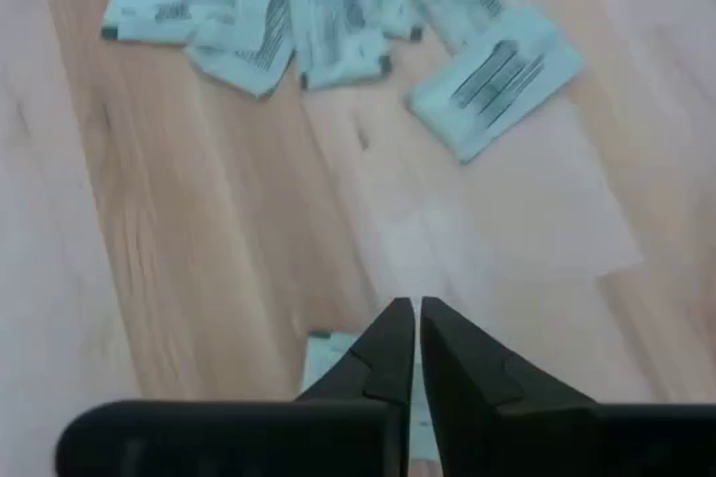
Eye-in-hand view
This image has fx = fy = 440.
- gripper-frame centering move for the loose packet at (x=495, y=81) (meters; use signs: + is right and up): 0.034, 0.054
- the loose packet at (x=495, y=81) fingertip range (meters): 0.102
